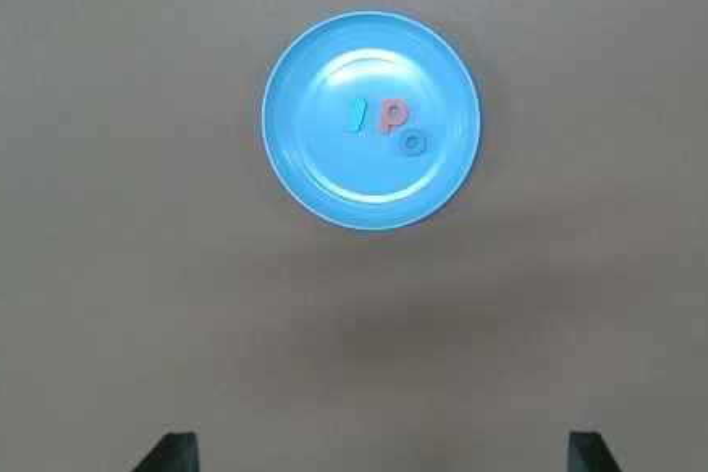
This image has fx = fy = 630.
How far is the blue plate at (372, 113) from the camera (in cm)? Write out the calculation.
Physical span: about 19.6 cm
Edges: (262, 120), (479, 120)
Apparent span = 479 - 262 = 217 px
Depth = focal length * physical span / apparent span = 630 * 19.6 / 217 = 56.9 cm
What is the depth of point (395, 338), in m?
0.633
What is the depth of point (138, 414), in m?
0.648
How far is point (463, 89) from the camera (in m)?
0.566
